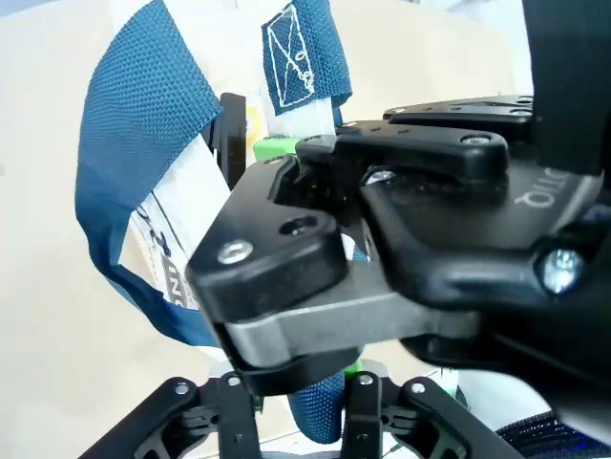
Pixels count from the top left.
Is the spot at (165, 76) more distant from the camera than 5 cm? -> yes
For the spot at (331, 76) and the spot at (70, 124), whose distance to the camera is larger? -> spot at (70, 124)
I want to know how far the spot at (406, 374) is from the camera. Measure in cm. Number only. -> 53.8
What distance separates the spot at (19, 218) from the camera in cm? Number only. -> 28.0
From this vantage point, how far off is the spot at (168, 339) in cm? Number only. -> 37.2
What's the camera's distance to the spot at (60, 134) in cm? Number only. -> 28.8
Estimate how far the spot at (19, 218) lies from the spot at (70, 124) in the physical scene. Measure in cm. Number only. -> 11.7
how far the spot at (406, 374) from the spot at (331, 76)
Measure in cm. Number only. -> 53.0
